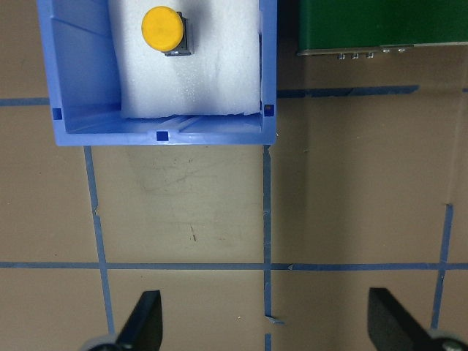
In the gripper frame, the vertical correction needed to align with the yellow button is 0.177 meters up.
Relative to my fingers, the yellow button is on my left.
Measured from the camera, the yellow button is 0.308 meters away.
